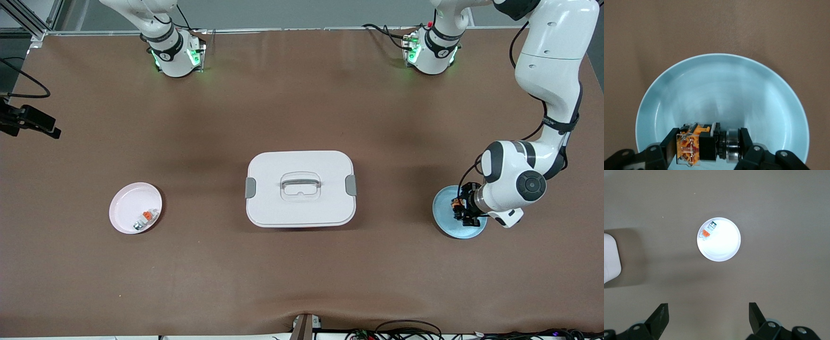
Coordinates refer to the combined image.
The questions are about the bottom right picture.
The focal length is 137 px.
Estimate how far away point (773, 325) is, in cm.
10.2
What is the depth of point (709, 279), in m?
0.618
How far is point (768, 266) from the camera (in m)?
0.609
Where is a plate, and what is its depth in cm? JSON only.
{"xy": [724, 245], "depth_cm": 59.5}
